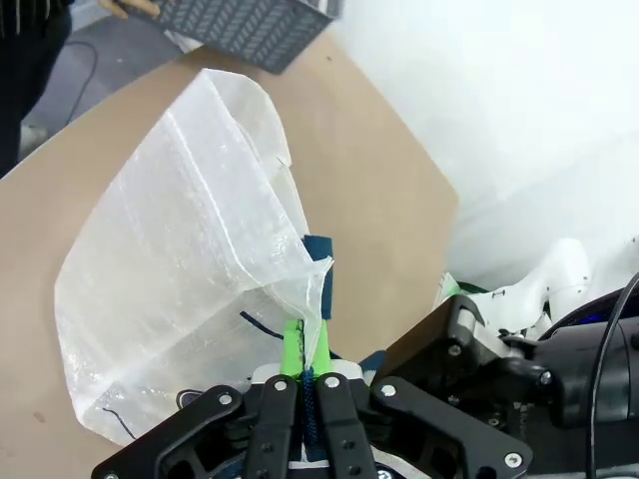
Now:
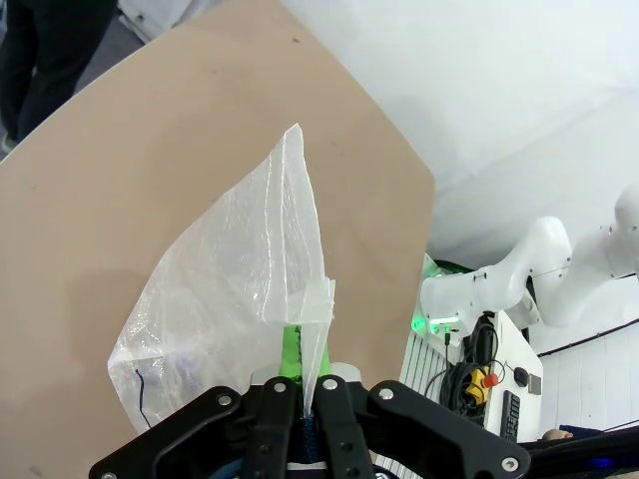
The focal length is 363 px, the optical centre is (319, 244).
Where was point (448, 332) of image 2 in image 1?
hidden
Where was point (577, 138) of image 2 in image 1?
[601, 163]
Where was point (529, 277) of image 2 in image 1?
[546, 298]
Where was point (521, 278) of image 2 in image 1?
[539, 296]
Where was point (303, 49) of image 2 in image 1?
[334, 66]
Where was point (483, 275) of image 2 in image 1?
[502, 293]
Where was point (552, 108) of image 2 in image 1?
[576, 132]
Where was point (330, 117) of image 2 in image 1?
[358, 130]
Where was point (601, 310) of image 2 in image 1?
hidden
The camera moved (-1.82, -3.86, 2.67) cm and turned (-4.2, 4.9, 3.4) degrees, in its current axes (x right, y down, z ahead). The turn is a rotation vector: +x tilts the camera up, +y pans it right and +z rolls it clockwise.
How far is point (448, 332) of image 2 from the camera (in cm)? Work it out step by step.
Same point in image 1: hidden, so can't triangulate
Depth ≈ 87.7 cm
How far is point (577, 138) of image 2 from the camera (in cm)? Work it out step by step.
Same point in image 1: (601, 163)
Lens distortion: too large to triangulate
Depth ≈ 90.5 cm
